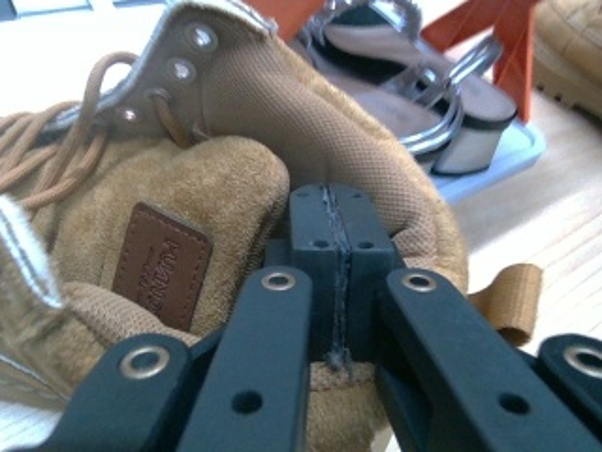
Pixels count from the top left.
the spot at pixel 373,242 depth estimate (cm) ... 8.7
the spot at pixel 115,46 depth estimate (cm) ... 33.2
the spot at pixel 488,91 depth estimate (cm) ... 27.7
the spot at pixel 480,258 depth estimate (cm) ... 27.0
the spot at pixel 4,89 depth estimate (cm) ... 28.2
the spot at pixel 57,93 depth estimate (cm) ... 29.0
